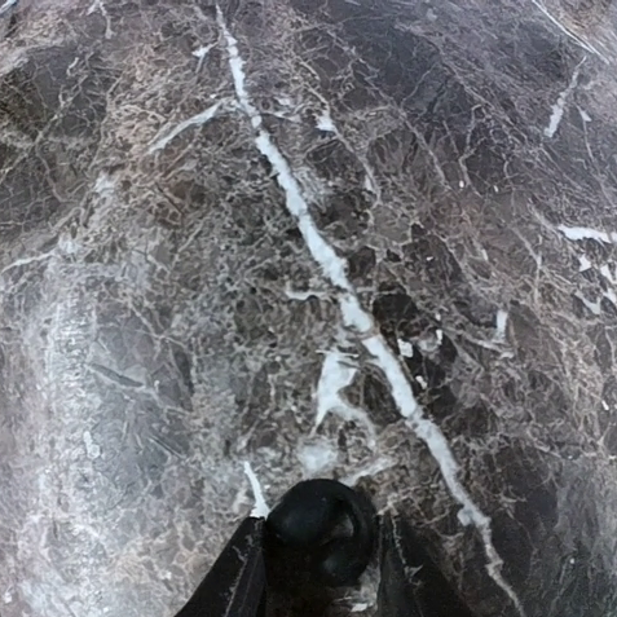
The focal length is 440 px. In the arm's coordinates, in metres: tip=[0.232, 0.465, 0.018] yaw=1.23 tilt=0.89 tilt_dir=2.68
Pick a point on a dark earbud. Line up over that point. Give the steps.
Dark earbud: at (311, 511)
Where the gripper would land: (324, 536)
Error right in the image: about -0.003 m
Error up in the image: about 0.006 m
Image right, in the arm's axes = (cos(yaw), sin(yaw)) = (cos(1.23), sin(1.23)) = (0.334, 0.942)
Image up, in the arm's axes = (-sin(yaw), cos(yaw)) = (-0.942, 0.334)
Move = error right * image right + error up * image up = -0.003 * (0.334, 0.942) + 0.006 * (-0.942, 0.334) = (-0.007, -0.001) m
Target = tip + move = (0.232, 0.465) + (-0.007, -0.001) = (0.225, 0.464) m
Distance to move = sqrt((-0.007)^2 + (-0.001)^2) = 0.007 m
Already lined up (within 0.02 m)? 0.007 < 0.02, so yes
